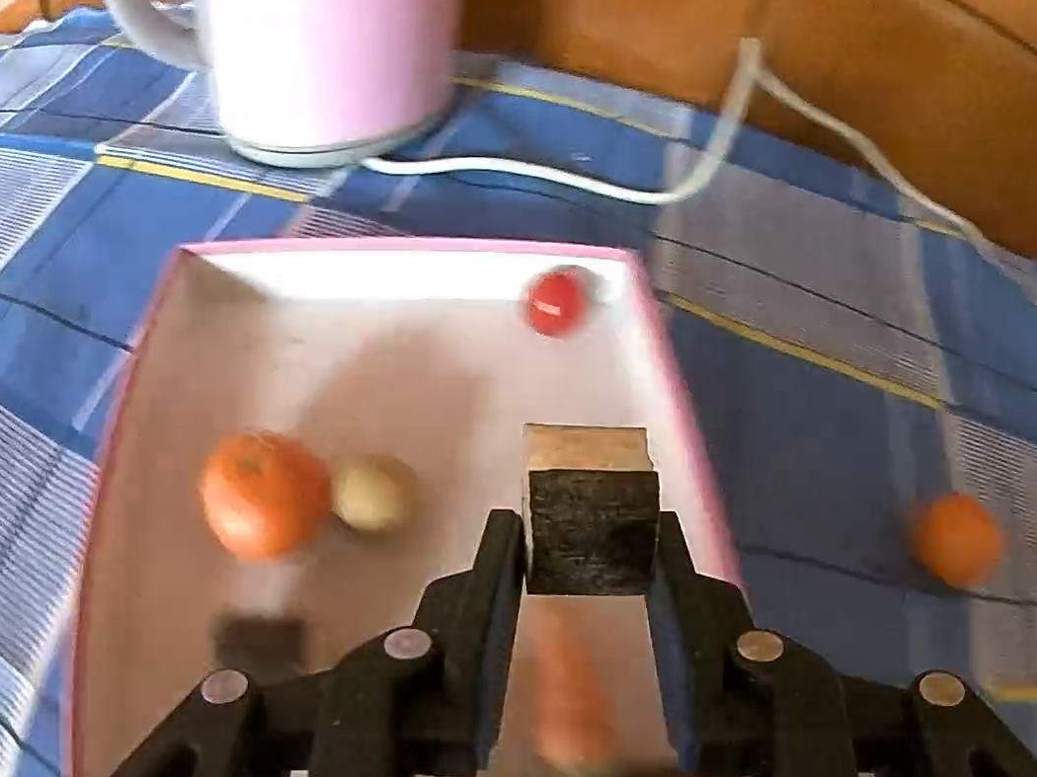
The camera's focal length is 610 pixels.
> Under the rule 'ignore the carrot unless it is the farther of it and the red cherry tomato located at (557, 298) from the lens', is the carrot ignored?
yes
> If an editor dragged the two together until they overlapped, respecting occlusion by depth, which of the carrot or the red cherry tomato located at (557, 298) would stay fully visible?
the carrot
> To have a horizontal scan of the image reach the orange fruit located at (261, 493) only after the red cherry tomato located at (557, 298), should it begin at the right or left edge?
right
> Which one, the orange fruit located at (261, 493) or the carrot, is not the rightmost of the two?
the orange fruit
